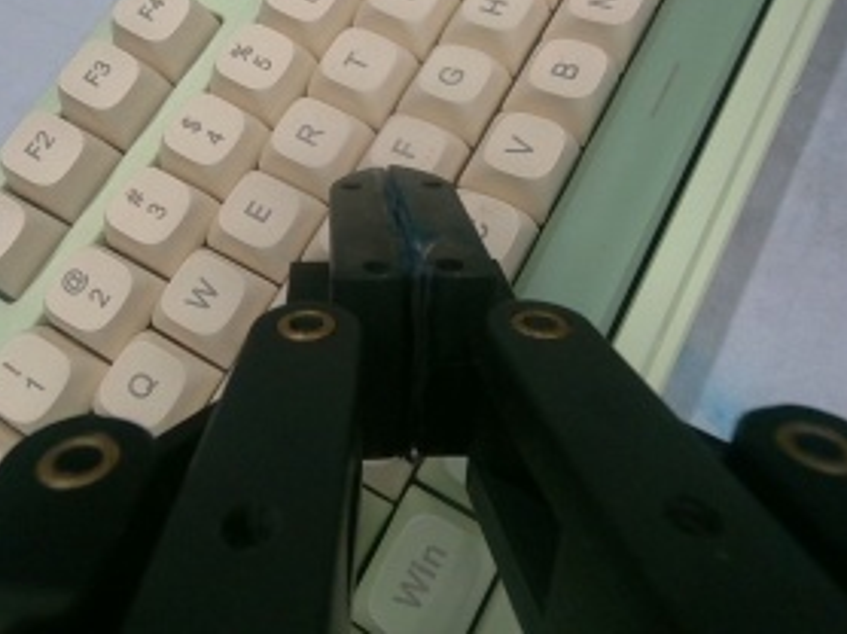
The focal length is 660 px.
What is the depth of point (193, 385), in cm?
11.5
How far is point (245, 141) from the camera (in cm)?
13.0
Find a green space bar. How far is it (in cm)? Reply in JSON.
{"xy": [580, 269], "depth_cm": 11.3}
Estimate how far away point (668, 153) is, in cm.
11.7
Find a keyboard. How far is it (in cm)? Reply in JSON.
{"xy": [546, 50], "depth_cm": 12.9}
